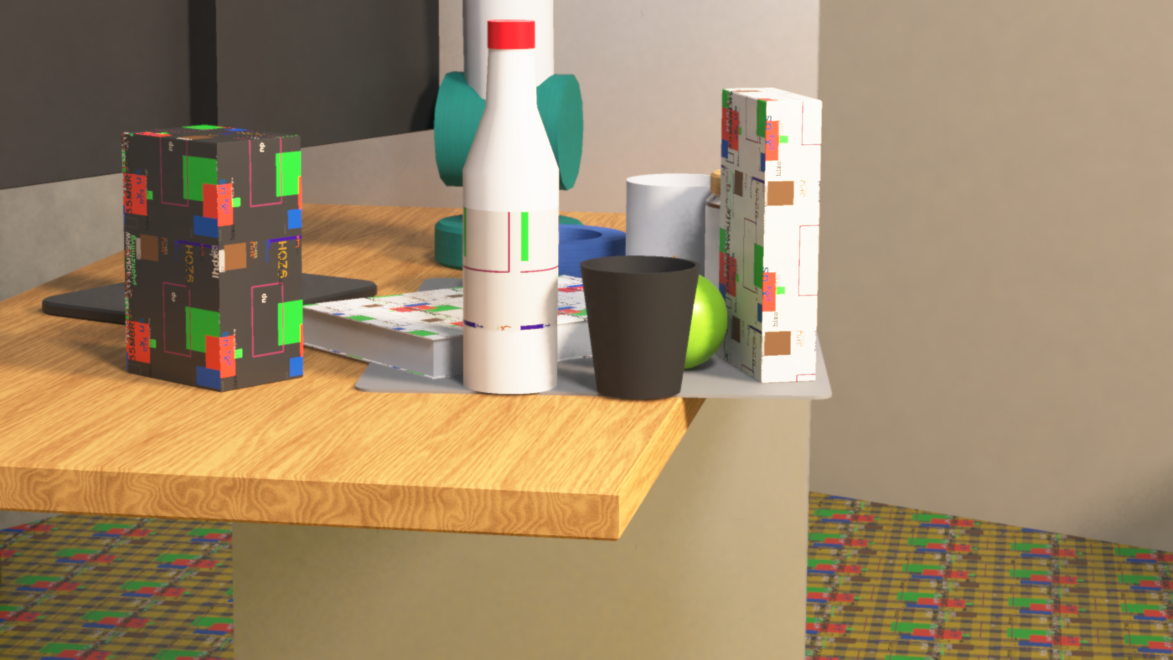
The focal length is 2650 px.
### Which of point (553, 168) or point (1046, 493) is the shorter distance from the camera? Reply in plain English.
For point (553, 168) versus point (1046, 493), closer to the camera is point (553, 168).

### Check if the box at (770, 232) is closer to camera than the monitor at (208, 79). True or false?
true

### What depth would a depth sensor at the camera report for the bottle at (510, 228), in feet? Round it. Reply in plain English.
Relative to the camera, the bottle at (510, 228) sits at a depth of 5 ft.

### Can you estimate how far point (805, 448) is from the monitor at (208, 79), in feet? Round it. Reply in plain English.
Between the monitor at (208, 79) and point (805, 448), the distance is 3 ft.

